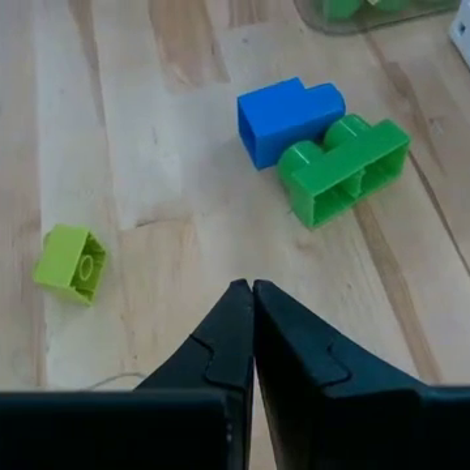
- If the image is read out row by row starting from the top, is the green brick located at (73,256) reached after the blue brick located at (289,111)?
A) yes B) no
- A
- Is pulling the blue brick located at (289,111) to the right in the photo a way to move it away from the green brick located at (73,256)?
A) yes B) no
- A
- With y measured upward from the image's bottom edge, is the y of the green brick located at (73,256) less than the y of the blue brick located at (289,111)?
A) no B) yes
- B
